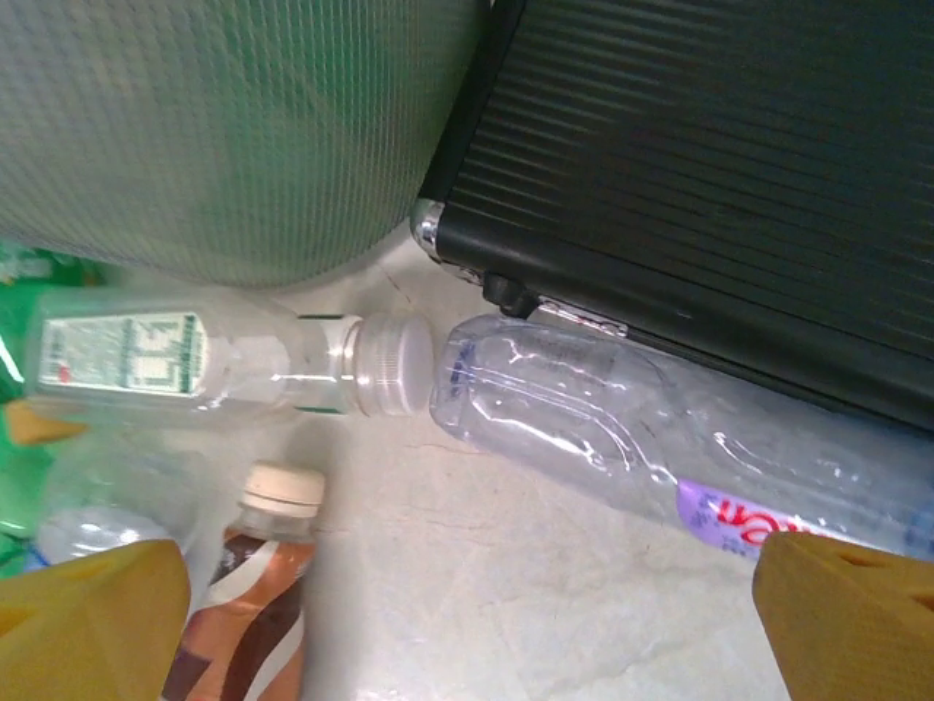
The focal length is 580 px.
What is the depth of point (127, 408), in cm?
22.4
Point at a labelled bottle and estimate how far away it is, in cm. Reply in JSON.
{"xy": [193, 357], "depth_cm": 21.2}
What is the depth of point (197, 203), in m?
0.161
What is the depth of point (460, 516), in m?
0.240
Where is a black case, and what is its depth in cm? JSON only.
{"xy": [698, 174], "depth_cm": 16.8}
